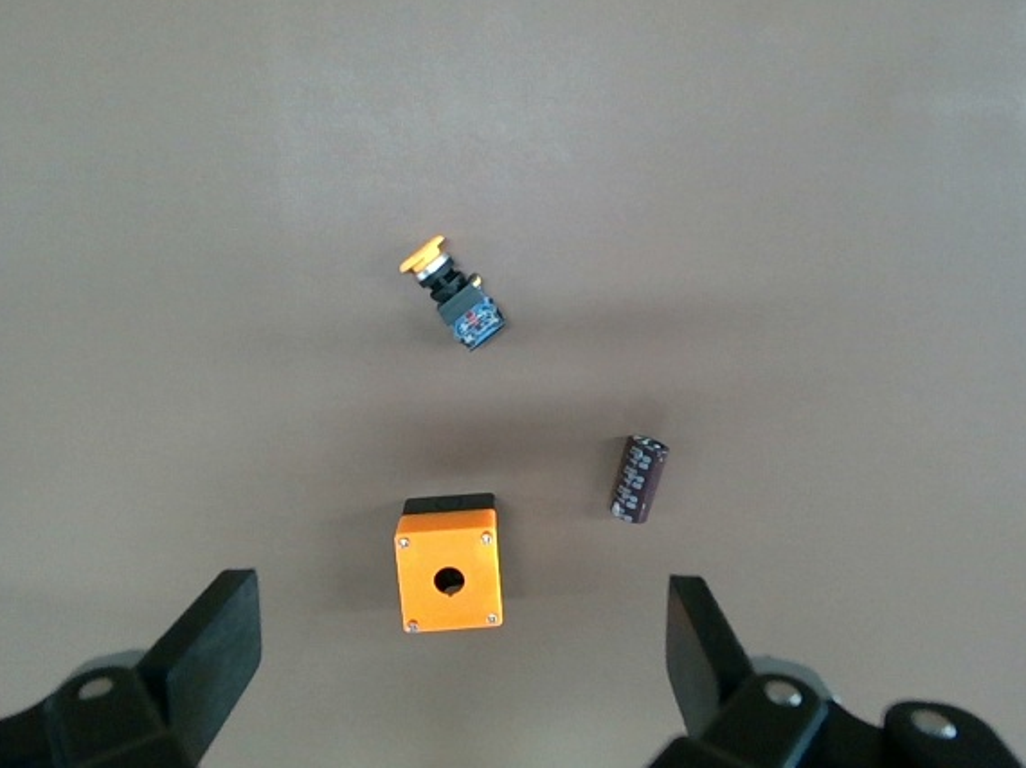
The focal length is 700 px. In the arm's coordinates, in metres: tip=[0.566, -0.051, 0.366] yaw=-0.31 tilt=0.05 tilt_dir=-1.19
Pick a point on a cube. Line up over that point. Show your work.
Cube: pixel (449, 565)
Where the gripper would land: (482, 344)
Gap right in the picture ≈ -0.025 m
Gap up in the picture ≈ -0.150 m
Picture right, in the arm's axes = (cos(yaw), sin(yaw)) = (cos(-0.31), sin(-0.31)) = (0.952, -0.305)
Picture up, in the arm's axes = (-sin(yaw), cos(yaw)) = (0.305, 0.952)
Move = gap right × picture right + gap up × picture up = -0.025 × (0.952, -0.305) + (-0.150) × (0.305, 0.952) = (-0.070, -0.135) m
Goal = tip + move = (0.566, -0.051) + (-0.070, -0.135) = (0.496, -0.186) m
Length of the move = √((-0.070)² + (-0.135)²) = 0.152 m
Lined up before the move (within 0.02 m)? 0.152 ≥ 0.02, so no
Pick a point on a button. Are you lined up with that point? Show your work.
Button: pixel (454, 299)
Where the gripper would land: (482, 344)
Gap right in the picture ≈ -0.018 m
Gap up in the picture ≈ 0.037 m
Picture right, in the arm's axes = (cos(yaw), sin(yaw)) = (cos(-0.31), sin(-0.31)) = (0.952, -0.305)
Picture up, in the arm's axes = (-sin(yaw), cos(yaw)) = (0.305, 0.952)
Move = gap right × picture right + gap up × picture up = -0.018 × (0.952, -0.305) + 0.037 × (0.305, 0.952) = (-0.006, 0.041) m
Goal = tip + move = (0.566, -0.051) + (-0.006, 0.041) = (0.560, -0.010) m
Length of the move = √((-0.006)² + 0.041²) = 0.041 m
Lined up (within 0.02 m)? 0.041 ≥ 0.02, so no
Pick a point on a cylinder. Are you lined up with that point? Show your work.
Cylinder: pixel (638, 477)
Where the gripper would land: (482, 344)
Gap right in the picture ≈ 0.116 m
Gap up in the picture ≈ -0.100 m
Picture right, in the arm's axes = (cos(yaw), sin(yaw)) = (cos(-0.31), sin(-0.31)) = (0.952, -0.305)
Picture up, in the arm's axes = (-sin(yaw), cos(yaw)) = (0.305, 0.952)
Move = gap right × picture right + gap up × picture up = 0.116 × (0.952, -0.305) + (-0.100) × (0.305, 0.952) = (0.080, -0.131) m
Goal = tip + move = (0.566, -0.051) + (0.080, -0.131) = (0.646, -0.182) m
Length of the move = √(0.080² + (-0.131)²) = 0.153 m
Lined up (within 0.02 m)? 0.153 ≥ 0.02, so no
